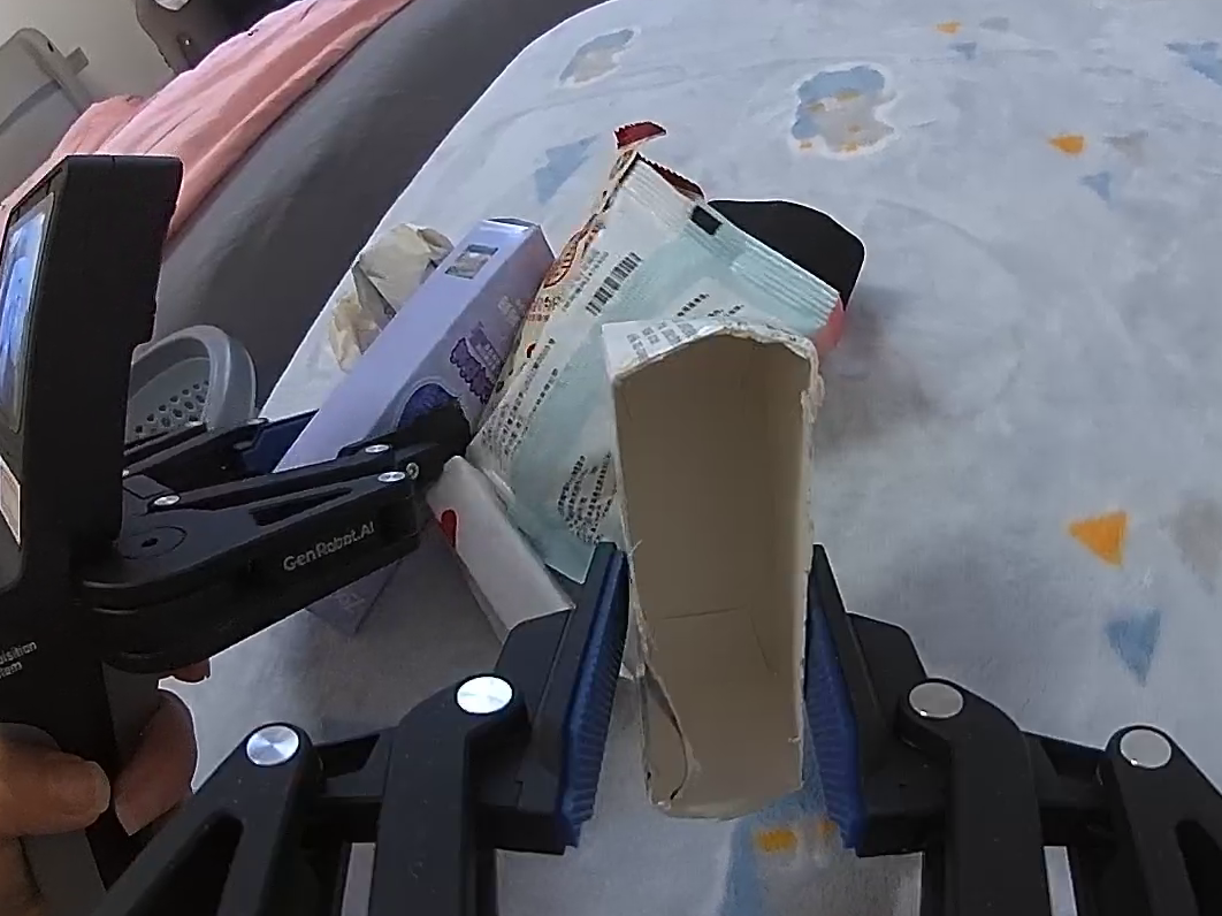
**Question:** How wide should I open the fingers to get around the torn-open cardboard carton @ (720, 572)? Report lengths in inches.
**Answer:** ~1.0in

